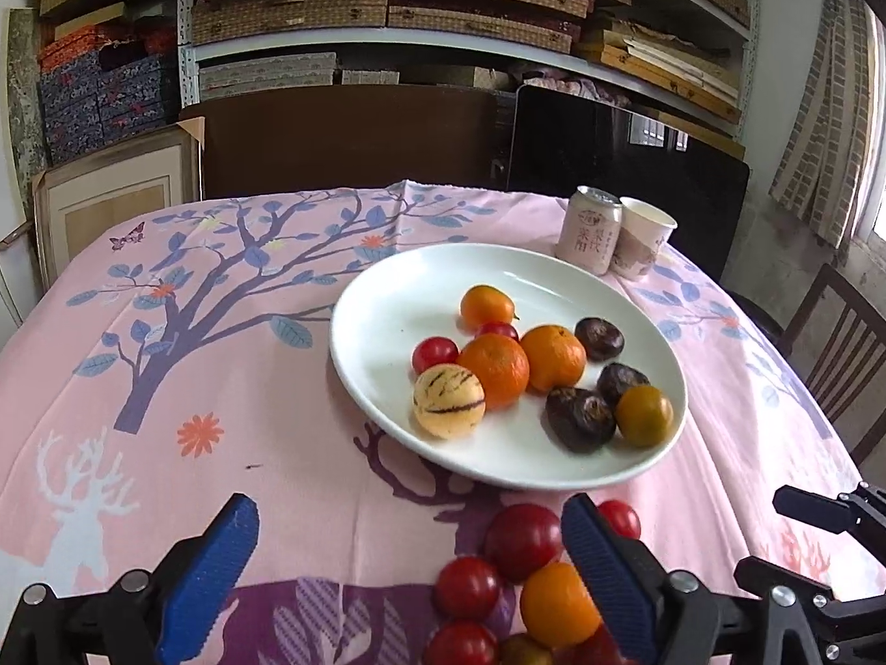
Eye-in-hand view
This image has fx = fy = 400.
In image terms, the vertical direction the pink deer-print cloth at pixel (170, 380) must move to reach the paper cup is up.
Camera depth of the yellow-tan round fruit at pixel (448, 395) relative to the paper cup: closer.
With the white oval plate at pixel (405, 297) as reference, camera depth of the yellow-tan round fruit at pixel (448, 395): closer.
